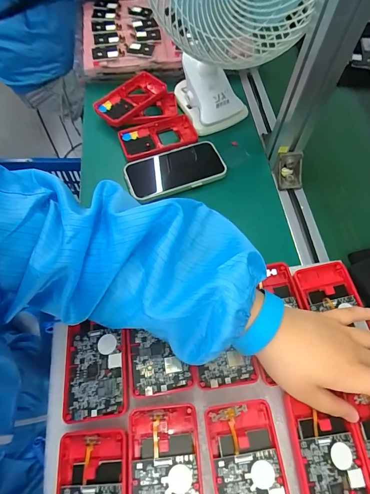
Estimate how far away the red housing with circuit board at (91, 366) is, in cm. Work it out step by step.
Edge pixels: (89, 321), (84, 422)
Physical size: about 9.9 cm
Size in pixels = sqrt((89 - 84)^2 + (422 - 321)^2) = 101 px
Focal length: about 290 px
Depth = focal length * physical size / size in pixels = 290 * 9.9 / 101 = 28.4 cm
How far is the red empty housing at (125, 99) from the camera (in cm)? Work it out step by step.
Edge pixels: (102, 119), (160, 79)
Physical size: about 11.9 cm
Size in pixels = sqrt((160 - 102)^2 + (119 - 79)^2) = 70 px
Depth = focal length * physical size / size in pixels = 290 * 11.9 / 70 = 49.3 cm
